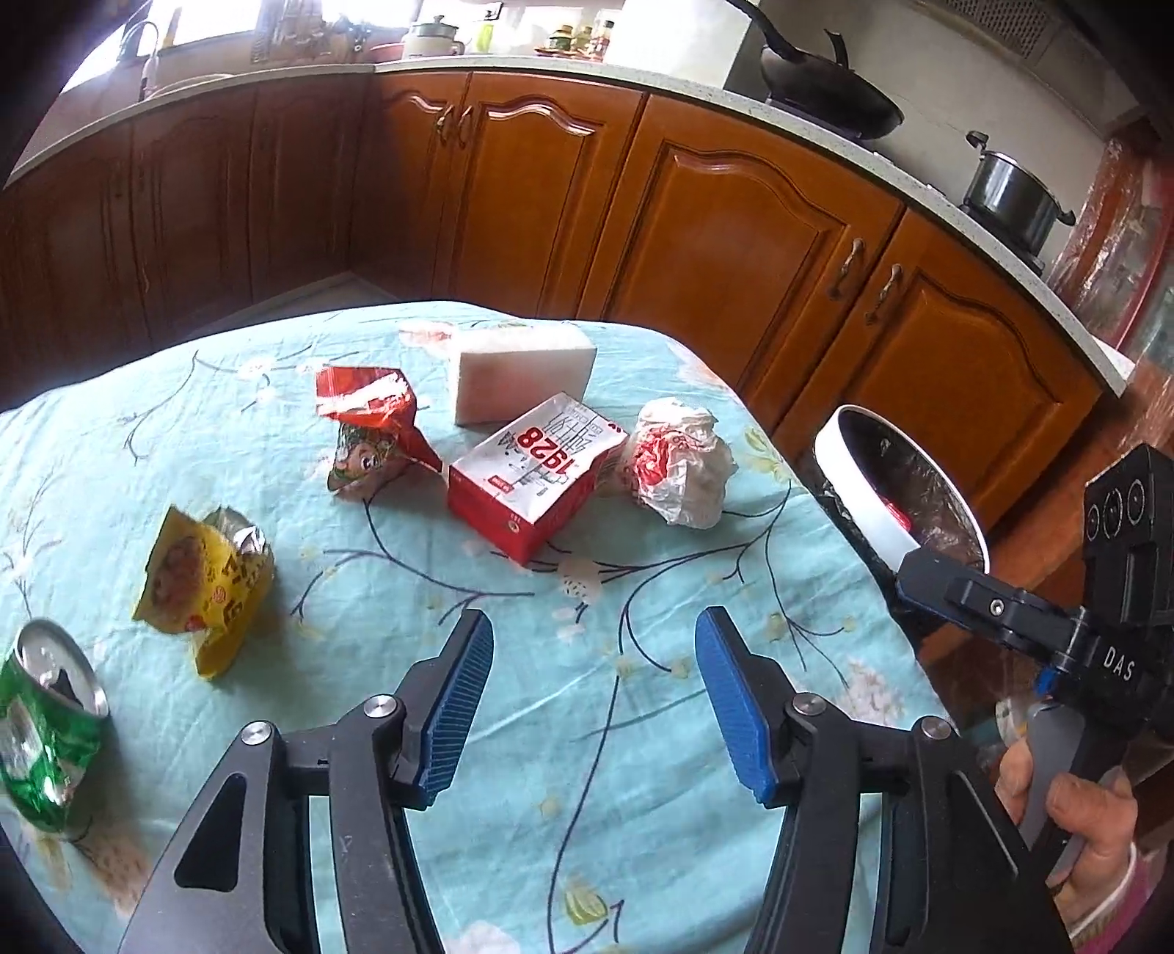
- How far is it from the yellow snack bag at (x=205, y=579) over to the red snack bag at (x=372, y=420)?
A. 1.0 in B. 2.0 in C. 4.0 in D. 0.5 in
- C
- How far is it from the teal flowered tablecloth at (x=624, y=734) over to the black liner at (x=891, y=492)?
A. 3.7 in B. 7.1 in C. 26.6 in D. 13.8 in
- D
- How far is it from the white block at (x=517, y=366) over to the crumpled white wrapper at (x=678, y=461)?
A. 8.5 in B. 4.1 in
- B
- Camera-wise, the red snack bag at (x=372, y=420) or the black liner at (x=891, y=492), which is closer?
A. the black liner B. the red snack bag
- B
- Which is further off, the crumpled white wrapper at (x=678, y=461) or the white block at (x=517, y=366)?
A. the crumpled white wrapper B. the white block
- B
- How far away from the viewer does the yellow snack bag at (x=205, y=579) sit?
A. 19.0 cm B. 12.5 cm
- B
